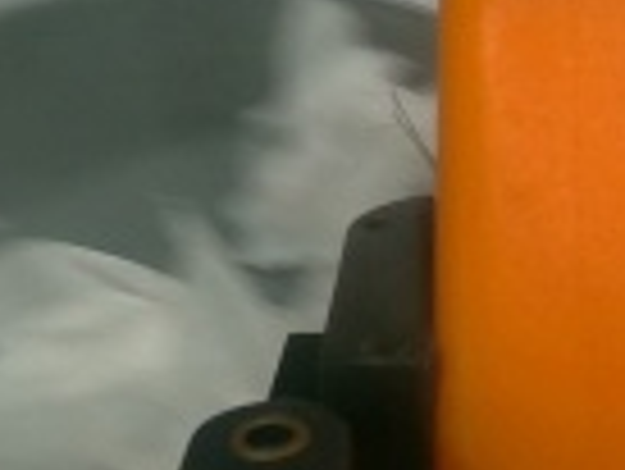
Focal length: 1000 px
Give me the range from the camera to the point at (586,335).
7.8cm
Less than 20cm from the camera: is that where the point at (586,262) is?
yes
How far away does the point at (193,139) sit from the point where this was shot?
21.8cm
Determine the distance from the point at (317,244) to the point at (193,139).
4.0cm
Could you figure out which of the point at (463,175) and the point at (248,29) is farther away?
the point at (248,29)
Quick one: depth of the point at (317,244)?
19.8cm
How far does the camera sit from the point at (25,271)?
21.2cm
